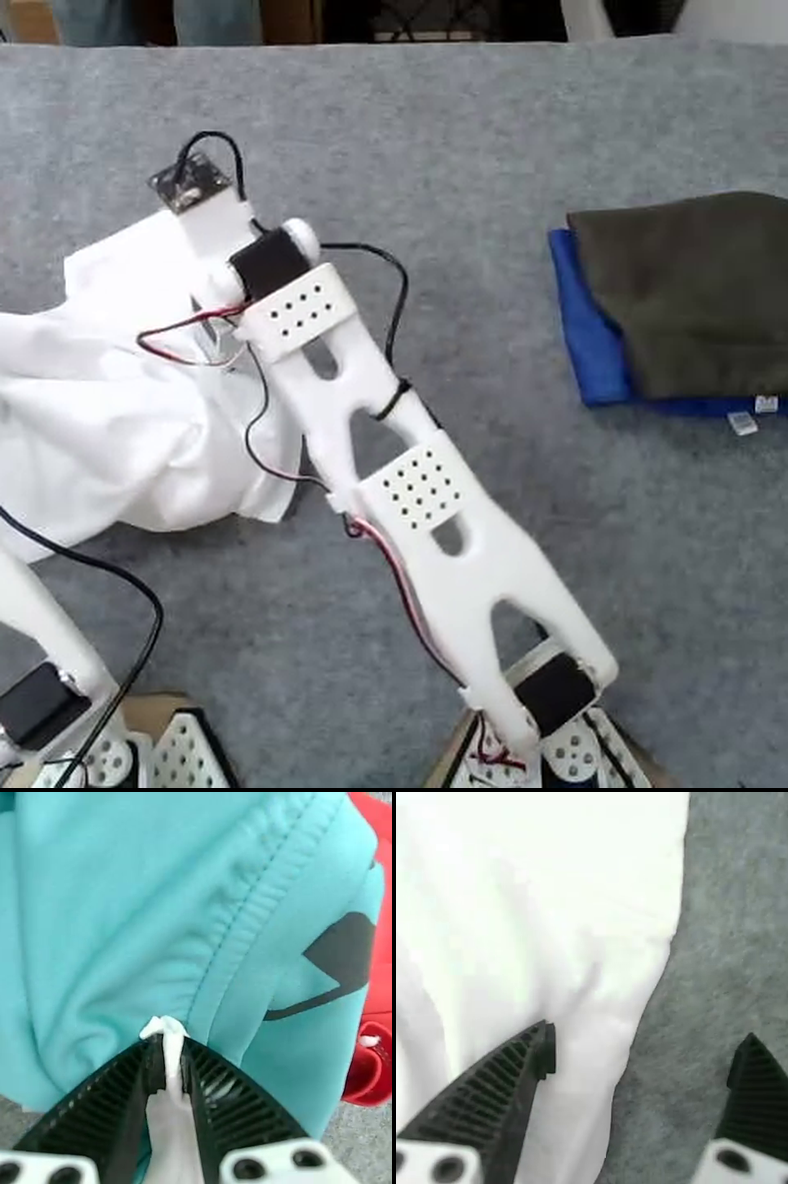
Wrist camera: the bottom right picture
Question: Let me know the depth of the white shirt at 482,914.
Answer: Roughly 13.0 centimetres.

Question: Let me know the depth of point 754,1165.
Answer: Roughly 7.3 centimetres.

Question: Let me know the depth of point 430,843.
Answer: Roughly 12.4 centimetres.

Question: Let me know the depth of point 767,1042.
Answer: Roughly 14.3 centimetres.

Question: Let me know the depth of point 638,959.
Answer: Roughly 13.5 centimetres.

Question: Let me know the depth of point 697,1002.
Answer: Roughly 13.9 centimetres.

